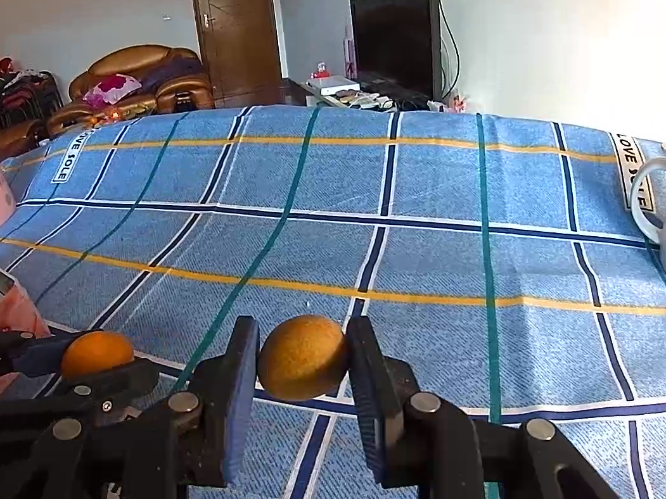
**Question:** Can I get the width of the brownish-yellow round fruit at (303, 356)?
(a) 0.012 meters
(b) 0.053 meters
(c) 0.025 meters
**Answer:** c

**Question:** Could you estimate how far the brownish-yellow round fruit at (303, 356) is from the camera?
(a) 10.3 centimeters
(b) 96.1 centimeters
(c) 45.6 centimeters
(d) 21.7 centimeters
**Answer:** a

